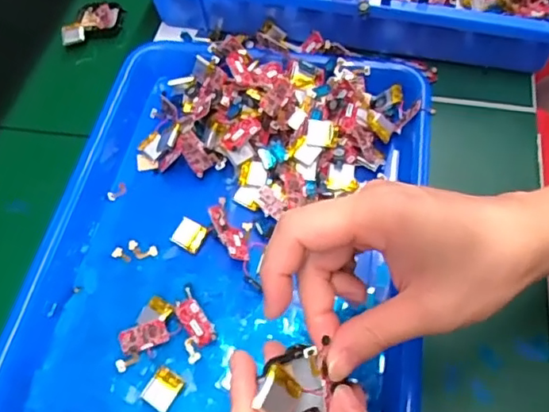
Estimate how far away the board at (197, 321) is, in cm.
34.9
